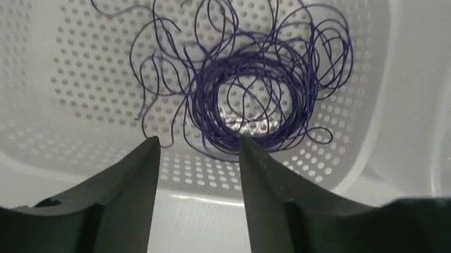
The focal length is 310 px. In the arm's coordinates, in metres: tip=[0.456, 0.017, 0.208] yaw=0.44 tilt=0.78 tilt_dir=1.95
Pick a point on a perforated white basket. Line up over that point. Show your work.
Perforated white basket: pixel (47, 93)
Where the gripper would land: (189, 105)
Gap right in the picture: about -0.152 m
Gap up in the picture: about 0.014 m
Picture right, in the arm's axes = (cos(yaw), sin(yaw)) = (cos(0.44), sin(0.44)) = (0.905, 0.426)
Picture up, in the arm's axes = (-sin(yaw), cos(yaw)) = (-0.426, 0.905)
Move = gap right * picture right + gap up * picture up = -0.152 * (0.905, 0.426) + 0.014 * (-0.426, 0.905) = (-0.144, -0.052) m
Goal = tip + move = (0.456, 0.017) + (-0.144, -0.052) = (0.312, -0.035) m
Distance to move = sqrt((-0.144)^2 + (-0.052)^2) = 0.153 m
Lined up to begin with (within 0.02 m)? 0.153 >= 0.02, so no
